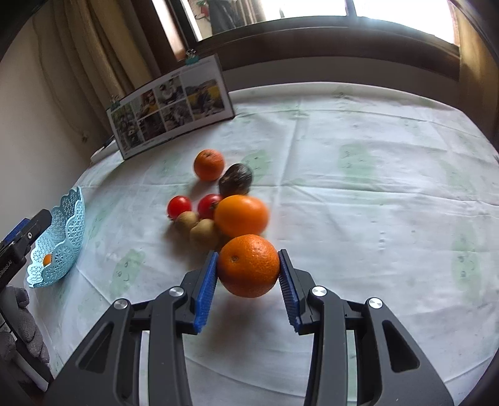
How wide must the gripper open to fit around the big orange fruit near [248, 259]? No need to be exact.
about 4cm

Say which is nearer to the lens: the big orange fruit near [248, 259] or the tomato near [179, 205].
the big orange fruit

